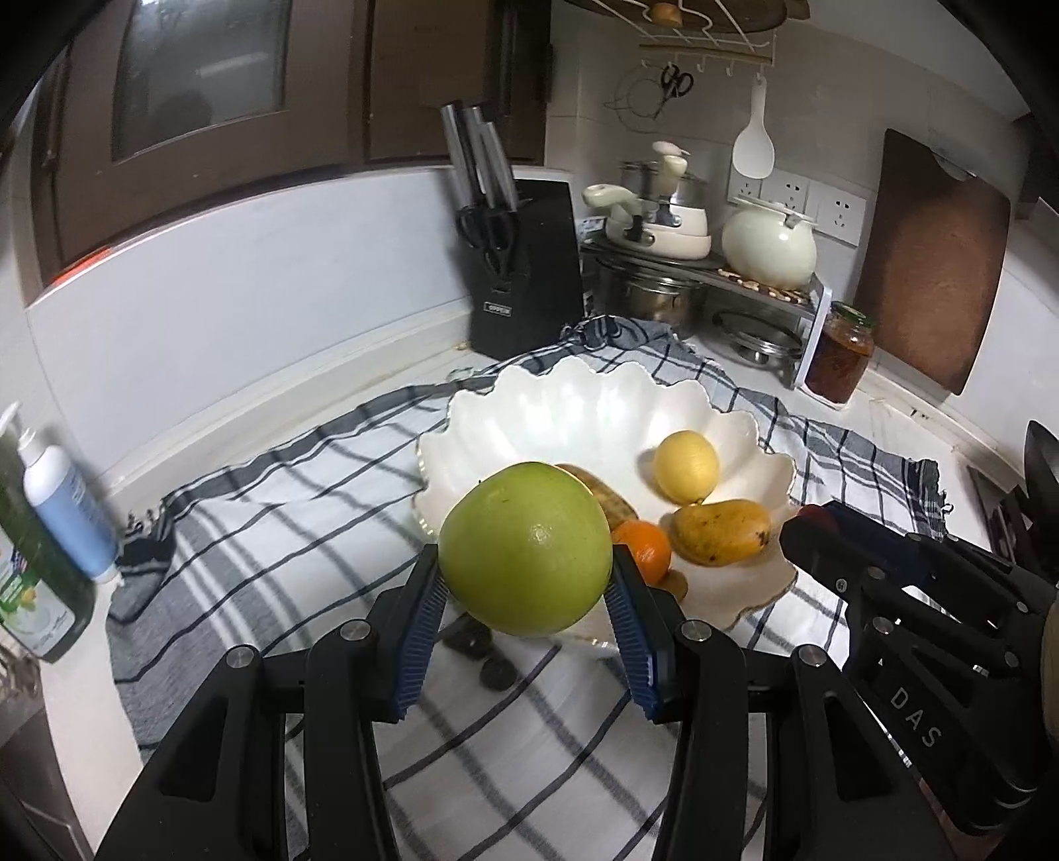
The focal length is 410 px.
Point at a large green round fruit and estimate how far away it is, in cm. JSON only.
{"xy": [527, 548], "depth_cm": 9.1}
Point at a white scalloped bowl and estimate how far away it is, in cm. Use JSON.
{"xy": [596, 411], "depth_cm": 38.3}
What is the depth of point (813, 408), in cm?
48.8
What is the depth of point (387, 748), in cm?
17.4
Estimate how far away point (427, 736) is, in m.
0.184
